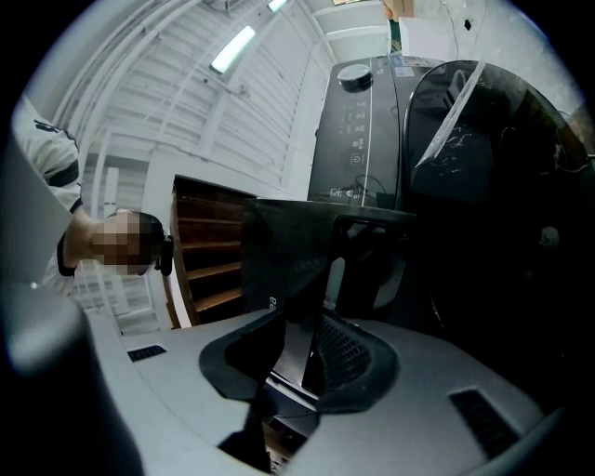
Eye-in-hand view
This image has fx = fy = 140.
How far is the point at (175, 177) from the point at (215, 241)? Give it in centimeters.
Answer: 88.5 centimeters.
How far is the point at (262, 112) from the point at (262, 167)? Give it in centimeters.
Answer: 100.5 centimeters.
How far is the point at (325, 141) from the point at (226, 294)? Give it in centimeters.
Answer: 159.1 centimeters.
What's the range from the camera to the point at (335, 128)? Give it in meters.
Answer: 0.202 meters.
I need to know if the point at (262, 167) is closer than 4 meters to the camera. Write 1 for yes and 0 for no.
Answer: 1
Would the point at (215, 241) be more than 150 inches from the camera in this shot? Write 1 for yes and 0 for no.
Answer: 0
